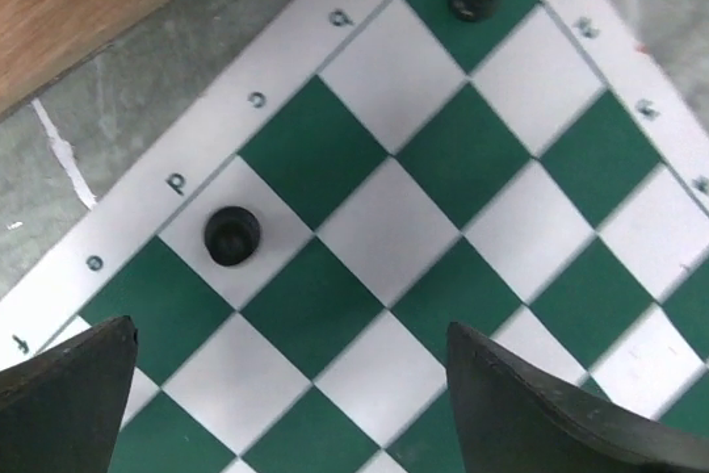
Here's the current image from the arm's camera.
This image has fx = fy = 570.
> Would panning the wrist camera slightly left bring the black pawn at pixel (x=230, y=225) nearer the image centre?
yes
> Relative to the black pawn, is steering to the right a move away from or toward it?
away from
